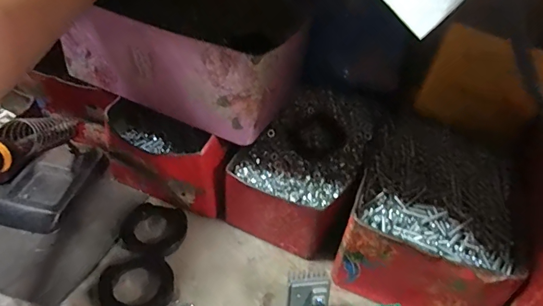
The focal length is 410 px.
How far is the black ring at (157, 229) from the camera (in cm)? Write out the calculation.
Edge pixels: (120, 228), (187, 228)
Physical size ≈ 6.3 cm
Size in pixels = 187 - 120 = 67 px
Distance from the camera = focal length * physical size / size in pixels = 410 * 6.3 / 67 = 38.6 cm
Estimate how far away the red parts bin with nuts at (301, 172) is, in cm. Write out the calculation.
Edge pixels: (331, 90), (264, 240)
Physical size ≈ 17.1 cm
Size in pixels = sqrt((331 - 264)^2 + (240 - 90)^2) = 164 px
Distance from the camera = focal length * physical size / size in pixels = 410 * 17.1 / 164 = 42.8 cm
